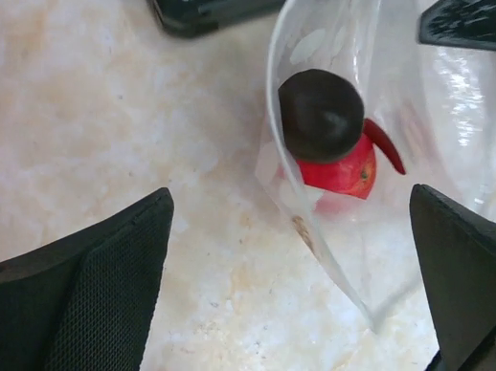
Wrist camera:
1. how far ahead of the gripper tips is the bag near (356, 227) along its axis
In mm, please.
101 mm.
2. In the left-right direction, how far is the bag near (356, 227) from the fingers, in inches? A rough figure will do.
Right: 2 in.
